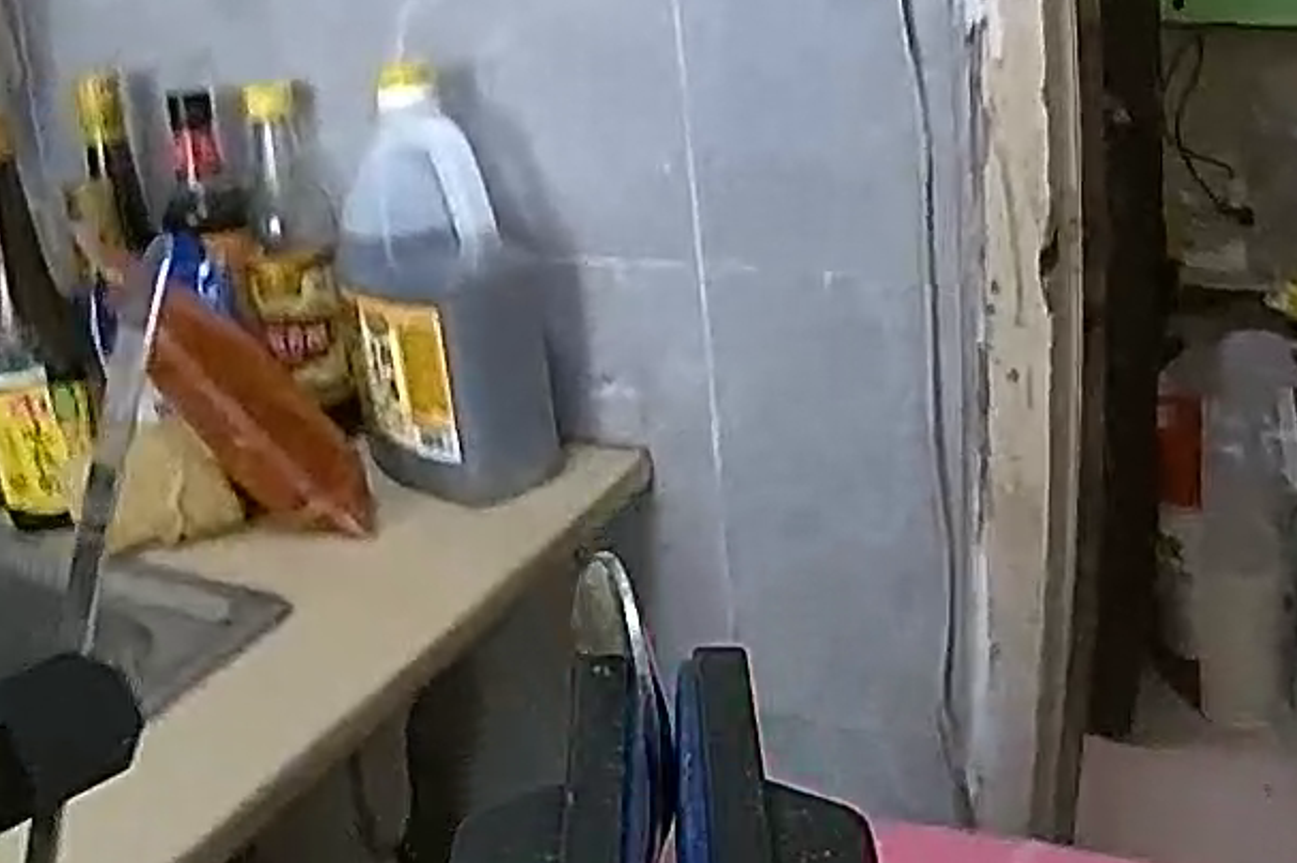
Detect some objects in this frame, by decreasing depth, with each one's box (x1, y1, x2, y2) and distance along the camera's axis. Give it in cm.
dark glass bottle: [160, 88, 254, 327], 86.0 cm
dark glass bottle: [75, 68, 154, 265], 84.3 cm
large plastic jug: [338, 60, 562, 504], 73.1 cm

